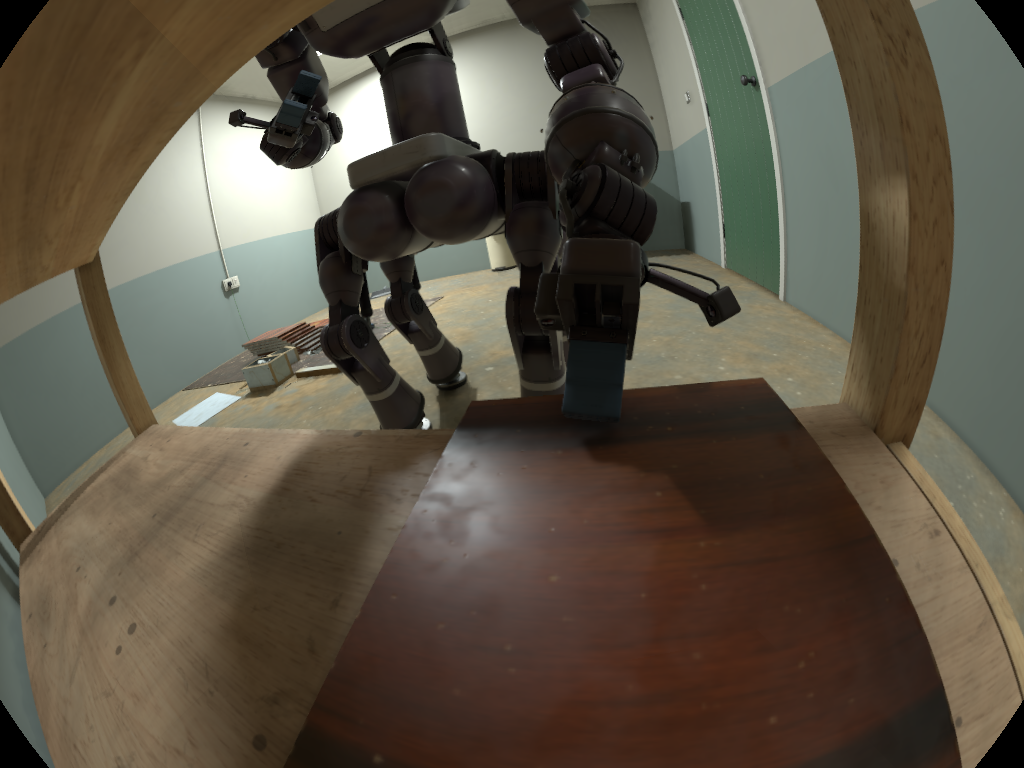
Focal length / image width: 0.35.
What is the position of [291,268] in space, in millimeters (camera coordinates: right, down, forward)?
(-2313, -1212, 3186)

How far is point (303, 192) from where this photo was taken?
323.9 centimetres

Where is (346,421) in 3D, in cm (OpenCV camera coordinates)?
(-48.3, 10.9, 97.9)

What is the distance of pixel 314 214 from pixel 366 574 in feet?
14.585

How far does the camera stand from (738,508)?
0.157m

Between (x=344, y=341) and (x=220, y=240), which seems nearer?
(x=344, y=341)

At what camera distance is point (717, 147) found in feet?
5.308

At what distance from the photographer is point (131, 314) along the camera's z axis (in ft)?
5.011

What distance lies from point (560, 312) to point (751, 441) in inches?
6.09

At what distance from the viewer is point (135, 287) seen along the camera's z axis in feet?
5.047

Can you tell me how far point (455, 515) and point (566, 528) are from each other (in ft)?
0.213

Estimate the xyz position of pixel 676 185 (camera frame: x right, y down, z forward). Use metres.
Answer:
(1.505, -1.816, 2.739)

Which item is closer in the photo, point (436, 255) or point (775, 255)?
point (775, 255)

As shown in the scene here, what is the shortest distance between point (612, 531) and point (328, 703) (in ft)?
0.518

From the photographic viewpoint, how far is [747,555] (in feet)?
0.429

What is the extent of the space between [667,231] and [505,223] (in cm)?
305.2

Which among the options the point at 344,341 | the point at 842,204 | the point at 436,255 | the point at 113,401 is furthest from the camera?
the point at 436,255

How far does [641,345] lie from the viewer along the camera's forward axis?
3.565 ft

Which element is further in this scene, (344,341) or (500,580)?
(344,341)

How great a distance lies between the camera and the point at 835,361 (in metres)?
0.748

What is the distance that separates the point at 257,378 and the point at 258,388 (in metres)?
0.058

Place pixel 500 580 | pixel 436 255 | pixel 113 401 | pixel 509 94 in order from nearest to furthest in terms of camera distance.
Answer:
pixel 500 580
pixel 113 401
pixel 509 94
pixel 436 255

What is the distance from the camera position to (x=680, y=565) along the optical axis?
0.455 ft
